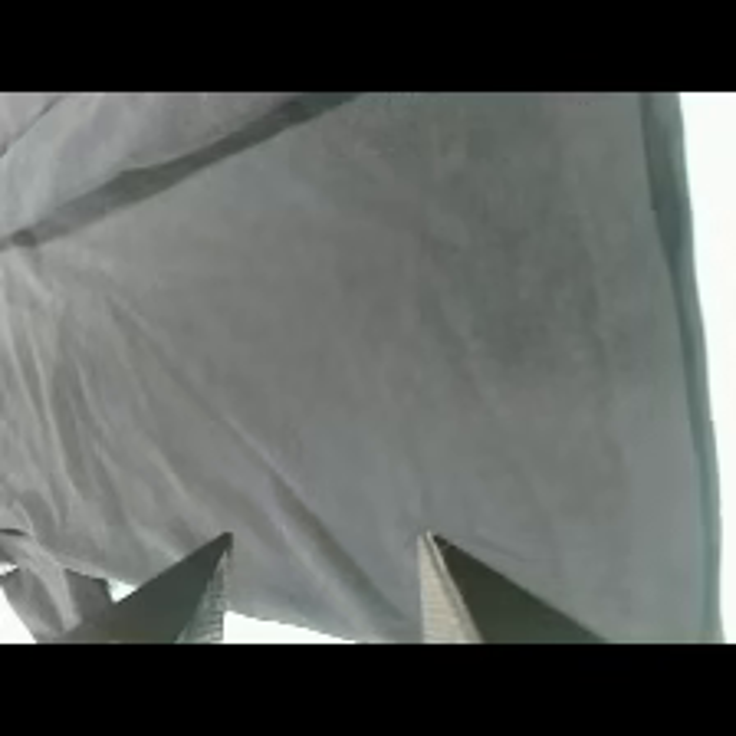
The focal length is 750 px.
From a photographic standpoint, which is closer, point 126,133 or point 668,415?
point 668,415

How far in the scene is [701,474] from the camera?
19.7 cm

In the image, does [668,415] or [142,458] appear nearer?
[668,415]

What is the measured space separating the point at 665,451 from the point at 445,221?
0.09m

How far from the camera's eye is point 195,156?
30.7cm

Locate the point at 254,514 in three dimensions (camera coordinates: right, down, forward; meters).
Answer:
(-0.031, 0.050, 0.354)

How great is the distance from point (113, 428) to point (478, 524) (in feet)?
0.81

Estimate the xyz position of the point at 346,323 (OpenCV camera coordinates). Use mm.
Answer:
(10, -31, 274)

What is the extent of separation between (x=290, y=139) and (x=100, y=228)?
0.15 metres

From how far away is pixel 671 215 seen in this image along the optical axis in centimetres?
18.4

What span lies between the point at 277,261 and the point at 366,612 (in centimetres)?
14.9

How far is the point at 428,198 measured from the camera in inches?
9.14

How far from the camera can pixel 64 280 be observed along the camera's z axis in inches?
16.60

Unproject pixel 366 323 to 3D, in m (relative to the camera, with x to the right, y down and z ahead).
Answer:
(0.017, -0.030, 0.267)

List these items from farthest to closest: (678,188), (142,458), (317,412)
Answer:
(142,458), (317,412), (678,188)

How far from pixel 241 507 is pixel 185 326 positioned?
0.09 metres

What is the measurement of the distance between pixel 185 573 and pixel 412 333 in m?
0.12

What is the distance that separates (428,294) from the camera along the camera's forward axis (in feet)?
0.80

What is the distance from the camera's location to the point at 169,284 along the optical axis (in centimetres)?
34.7

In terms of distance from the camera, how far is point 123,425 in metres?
0.42

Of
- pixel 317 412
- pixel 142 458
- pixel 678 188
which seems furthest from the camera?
pixel 142 458

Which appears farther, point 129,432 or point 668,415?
point 129,432

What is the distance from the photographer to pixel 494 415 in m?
0.24
